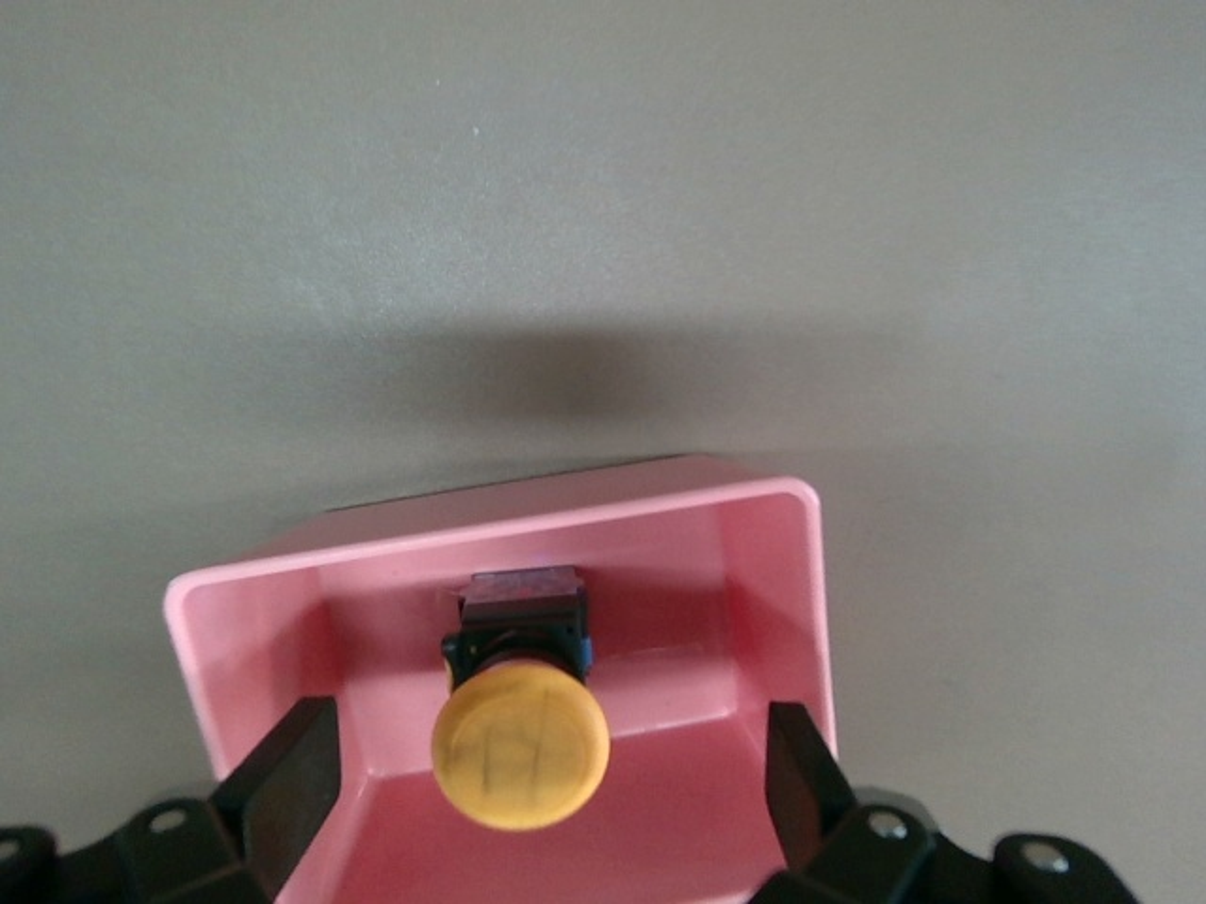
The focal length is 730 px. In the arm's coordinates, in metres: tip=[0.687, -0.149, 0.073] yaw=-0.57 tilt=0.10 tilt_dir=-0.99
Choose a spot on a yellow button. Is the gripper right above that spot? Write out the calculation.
Yellow button: at (521, 744)
Spot straight below the gripper: (559, 720)
Offset right in the image ≈ -0.009 m
Offset up in the image ≈ 0.003 m
Image right, in the arm's axes = (cos(yaw), sin(yaw)) = (cos(-0.57), sin(-0.57)) = (0.842, -0.540)
Image up, in the arm's axes = (-sin(yaw), cos(yaw)) = (0.540, 0.842)
Move = offset right * image right + offset up * image up = -0.009 * (0.842, -0.540) + 0.003 * (0.540, 0.842) = (-0.006, 0.007) m
Target = tip + move = (0.687, -0.149) + (-0.006, 0.007) = (0.681, -0.142) m
Distance to move = sqrt((-0.006)^2 + 0.007^2) = 0.009 m
Lined up (within 0.02 m)? 0.009 < 0.02, so yes
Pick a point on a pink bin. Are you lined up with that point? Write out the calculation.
Pink bin: at (698, 550)
Spot straight below the gripper: (559, 720)
Offset right in the image ≈ 0.047 m
Offset up in the image ≈ 0.018 m
Image right, in the arm's axes = (cos(yaw), sin(yaw)) = (cos(-0.57), sin(-0.57)) = (0.842, -0.540)
Image up, in the arm's axes = (-sin(yaw), cos(yaw)) = (0.540, 0.842)
Move = offset right * image right + offset up * image up = 0.047 * (0.842, -0.540) + 0.018 * (0.540, 0.842) = (0.049, -0.010) m
Target = tip + move = (0.687, -0.149) + (0.049, -0.010) = (0.736, -0.159) m
Distance to move = sqrt(0.049^2 + (-0.010)^2) = 0.050 m
Lined up (within 0.02 m)? 0.050 >= 0.02, so no
